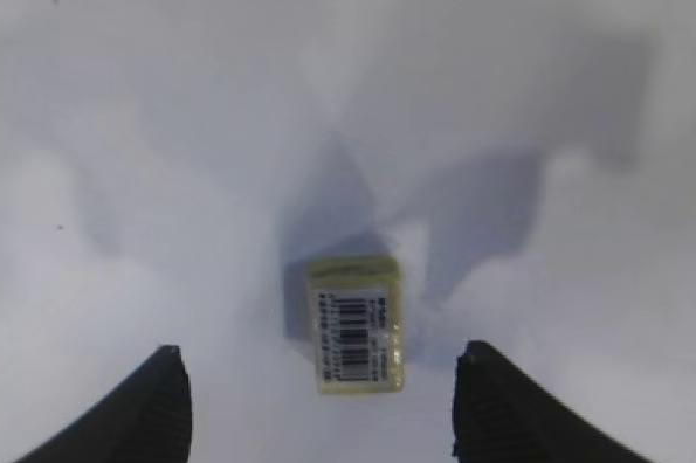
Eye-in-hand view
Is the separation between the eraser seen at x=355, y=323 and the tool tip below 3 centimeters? yes
